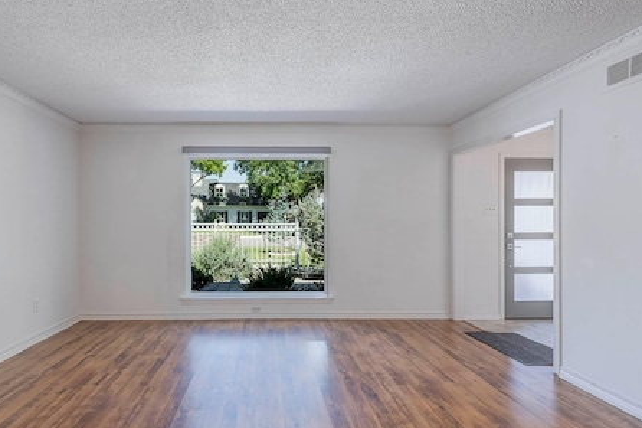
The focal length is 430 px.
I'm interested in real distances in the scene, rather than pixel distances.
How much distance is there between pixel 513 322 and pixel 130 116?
5.20 meters

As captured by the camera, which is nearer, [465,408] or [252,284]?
[465,408]

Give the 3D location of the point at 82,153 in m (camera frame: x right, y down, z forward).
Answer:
(-3.01, -0.76, 5.15)

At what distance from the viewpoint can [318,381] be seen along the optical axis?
133 inches

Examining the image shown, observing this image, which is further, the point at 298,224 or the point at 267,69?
the point at 298,224

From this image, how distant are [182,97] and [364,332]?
3.19 metres

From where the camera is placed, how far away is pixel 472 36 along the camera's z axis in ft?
9.69

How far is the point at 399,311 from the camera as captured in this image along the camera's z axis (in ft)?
18.5

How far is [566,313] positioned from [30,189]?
492 centimetres

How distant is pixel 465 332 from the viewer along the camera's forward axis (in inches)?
199

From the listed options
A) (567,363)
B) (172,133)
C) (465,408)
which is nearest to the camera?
(465,408)

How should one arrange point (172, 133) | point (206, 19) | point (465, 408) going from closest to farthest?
point (206, 19) < point (465, 408) < point (172, 133)

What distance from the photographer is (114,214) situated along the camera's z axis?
5.18m

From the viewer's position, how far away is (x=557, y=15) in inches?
107

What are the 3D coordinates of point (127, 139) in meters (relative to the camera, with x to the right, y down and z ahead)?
(-2.45, -0.95, 5.22)

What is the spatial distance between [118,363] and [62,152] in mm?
2625

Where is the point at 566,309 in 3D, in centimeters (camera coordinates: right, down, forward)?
(190, 75, 365)

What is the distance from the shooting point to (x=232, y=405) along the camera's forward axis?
9.38 feet

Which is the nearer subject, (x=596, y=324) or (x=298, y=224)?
(x=596, y=324)

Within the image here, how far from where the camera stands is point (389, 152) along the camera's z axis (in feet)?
18.7

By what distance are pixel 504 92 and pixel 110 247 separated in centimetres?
470

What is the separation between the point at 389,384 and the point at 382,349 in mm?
928

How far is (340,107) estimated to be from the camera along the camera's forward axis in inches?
184
